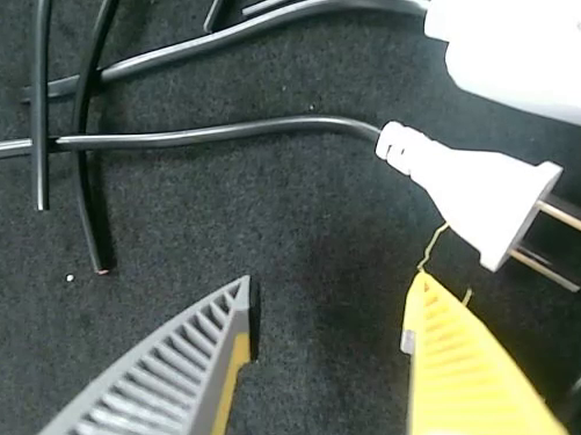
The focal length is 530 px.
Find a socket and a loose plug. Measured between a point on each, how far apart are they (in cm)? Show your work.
Socket: at (554, 27), depth ≈ 10.3 cm
Loose plug: at (478, 186), depth ≈ 11.1 cm
Gap in the image plane ≈ 3.3 cm
Depth gap = 11.1 − 10.3 = 0.8 cm
Straight-line distance = √(gap in the image plane² + depth gap²) = √(3.3² + 0.8²) = 3.4 cm
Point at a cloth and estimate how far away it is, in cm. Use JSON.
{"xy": [271, 207], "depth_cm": 14.2}
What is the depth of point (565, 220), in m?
0.106
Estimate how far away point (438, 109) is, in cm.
12.8
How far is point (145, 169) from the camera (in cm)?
15.6
